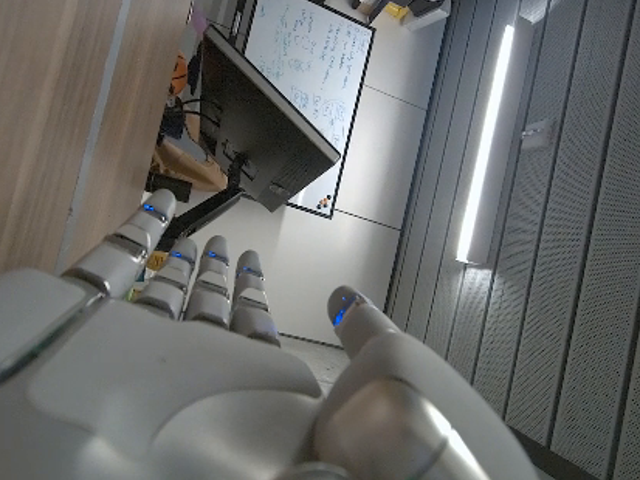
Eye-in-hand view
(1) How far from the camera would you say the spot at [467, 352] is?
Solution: 6.2 ft.
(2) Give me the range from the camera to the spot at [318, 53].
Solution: 7.2 ft.
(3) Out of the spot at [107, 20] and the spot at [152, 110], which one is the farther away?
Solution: The spot at [152, 110].
